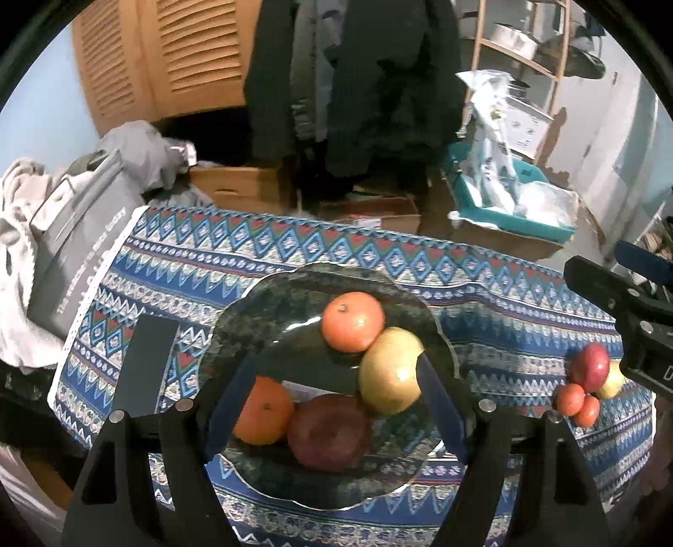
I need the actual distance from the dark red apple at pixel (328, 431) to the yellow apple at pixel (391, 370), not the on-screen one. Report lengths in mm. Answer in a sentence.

The direct distance between the dark red apple at pixel (328, 431) and the yellow apple at pixel (391, 370) works out to 72 millimeters.

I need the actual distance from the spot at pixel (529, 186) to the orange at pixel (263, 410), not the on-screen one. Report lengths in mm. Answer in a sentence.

The direct distance between the spot at pixel (529, 186) and the orange at pixel (263, 410) works out to 672 millimeters.

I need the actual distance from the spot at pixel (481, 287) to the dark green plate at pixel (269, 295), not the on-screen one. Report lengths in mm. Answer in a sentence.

The direct distance between the spot at pixel (481, 287) and the dark green plate at pixel (269, 295) works out to 260 millimeters.

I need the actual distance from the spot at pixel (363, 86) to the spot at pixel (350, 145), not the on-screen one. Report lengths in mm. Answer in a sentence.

The direct distance between the spot at pixel (363, 86) and the spot at pixel (350, 145) works out to 128 millimeters.

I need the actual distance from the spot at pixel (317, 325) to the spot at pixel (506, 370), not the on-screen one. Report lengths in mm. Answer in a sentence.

The direct distance between the spot at pixel (317, 325) and the spot at pixel (506, 370) works out to 234 millimeters.

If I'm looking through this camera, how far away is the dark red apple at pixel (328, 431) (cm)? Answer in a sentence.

The z-distance from the camera to the dark red apple at pixel (328, 431) is 17.9 centimeters.

